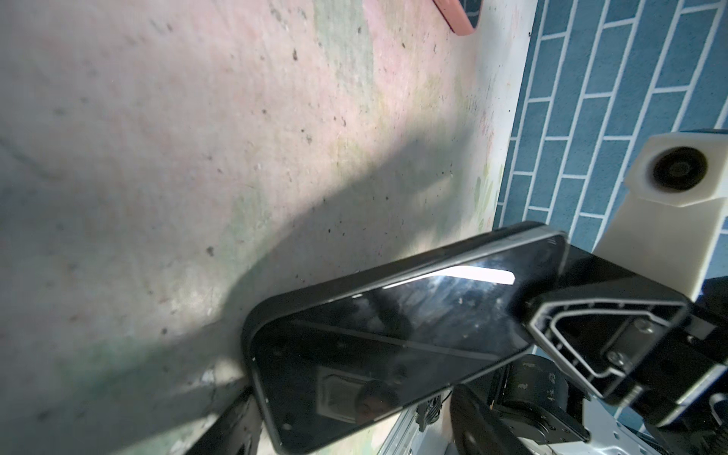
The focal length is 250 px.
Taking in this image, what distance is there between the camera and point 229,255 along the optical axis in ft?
0.250

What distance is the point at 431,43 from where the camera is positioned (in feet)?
0.487

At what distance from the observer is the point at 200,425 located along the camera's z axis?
0.080 meters

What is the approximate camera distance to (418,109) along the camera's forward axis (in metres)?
0.153

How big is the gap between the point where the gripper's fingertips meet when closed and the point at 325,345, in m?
0.021

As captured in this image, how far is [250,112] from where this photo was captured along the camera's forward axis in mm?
72

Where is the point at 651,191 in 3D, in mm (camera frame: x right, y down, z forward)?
(149, -27, 128)

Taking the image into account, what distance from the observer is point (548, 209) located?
1.697 feet

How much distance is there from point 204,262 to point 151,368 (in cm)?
2.8

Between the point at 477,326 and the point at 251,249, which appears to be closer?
the point at 251,249

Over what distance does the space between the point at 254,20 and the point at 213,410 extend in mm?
109

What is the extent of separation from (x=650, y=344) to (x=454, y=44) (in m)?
0.191

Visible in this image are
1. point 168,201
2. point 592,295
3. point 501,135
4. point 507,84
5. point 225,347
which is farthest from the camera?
point 501,135

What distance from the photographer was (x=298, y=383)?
9.2cm

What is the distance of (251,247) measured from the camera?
0.268 feet

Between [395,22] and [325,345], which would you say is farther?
[395,22]

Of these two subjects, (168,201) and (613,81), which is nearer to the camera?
(168,201)

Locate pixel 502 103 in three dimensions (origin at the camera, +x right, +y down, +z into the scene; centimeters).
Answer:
(19.9, -18.3, 34.3)

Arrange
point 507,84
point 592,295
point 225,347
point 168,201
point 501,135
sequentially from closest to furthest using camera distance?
point 168,201 < point 225,347 < point 592,295 < point 507,84 < point 501,135

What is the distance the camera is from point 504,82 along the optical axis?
0.327 m

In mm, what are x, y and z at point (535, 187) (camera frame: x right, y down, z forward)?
(371, -117, 519)

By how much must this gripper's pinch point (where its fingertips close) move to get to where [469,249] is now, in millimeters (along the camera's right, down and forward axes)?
(50, -50, 15)

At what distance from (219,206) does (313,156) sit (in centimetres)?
3.9

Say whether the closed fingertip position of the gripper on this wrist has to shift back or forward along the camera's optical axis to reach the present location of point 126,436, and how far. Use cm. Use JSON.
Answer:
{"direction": "back", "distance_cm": 3.1}

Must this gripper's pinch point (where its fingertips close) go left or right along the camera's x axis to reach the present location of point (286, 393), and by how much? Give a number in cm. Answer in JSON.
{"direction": "left", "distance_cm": 2.3}

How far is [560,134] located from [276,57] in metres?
0.587

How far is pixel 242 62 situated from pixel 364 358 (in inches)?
3.90
